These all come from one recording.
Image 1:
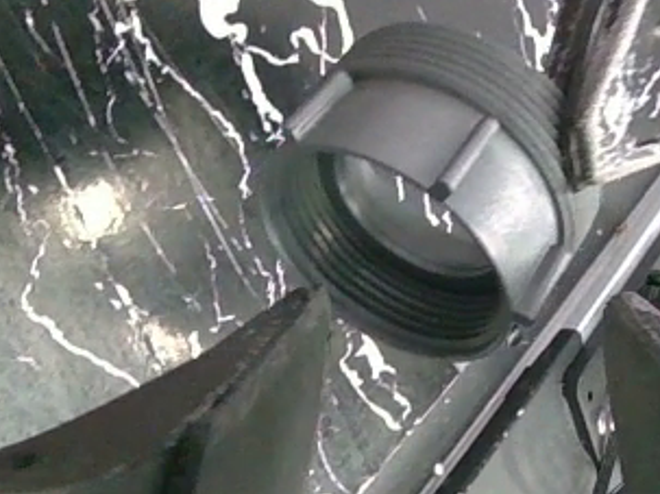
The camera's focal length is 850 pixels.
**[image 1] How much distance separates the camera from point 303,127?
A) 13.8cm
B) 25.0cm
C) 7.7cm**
A)

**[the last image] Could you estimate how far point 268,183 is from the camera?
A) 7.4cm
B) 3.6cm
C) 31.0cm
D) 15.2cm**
D)

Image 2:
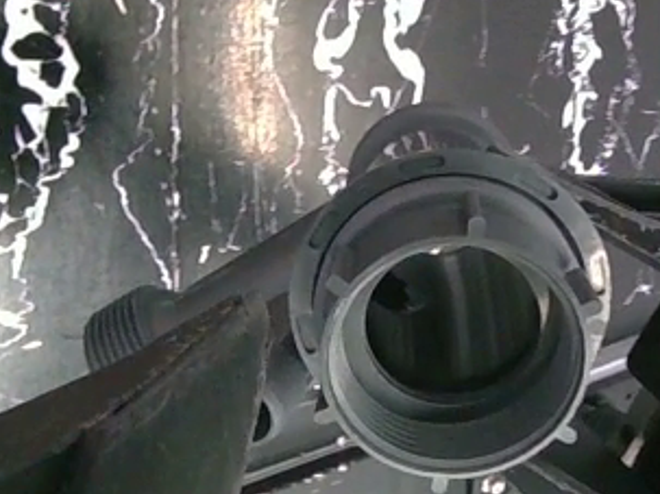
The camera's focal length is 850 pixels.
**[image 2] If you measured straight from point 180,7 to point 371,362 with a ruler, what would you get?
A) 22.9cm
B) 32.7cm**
A)

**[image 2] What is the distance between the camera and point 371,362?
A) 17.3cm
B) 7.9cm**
A)

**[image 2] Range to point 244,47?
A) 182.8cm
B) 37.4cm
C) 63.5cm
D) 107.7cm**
B)

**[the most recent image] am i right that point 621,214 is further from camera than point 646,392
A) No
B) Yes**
A)

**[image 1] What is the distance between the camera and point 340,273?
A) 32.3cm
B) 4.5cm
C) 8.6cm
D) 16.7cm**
D)

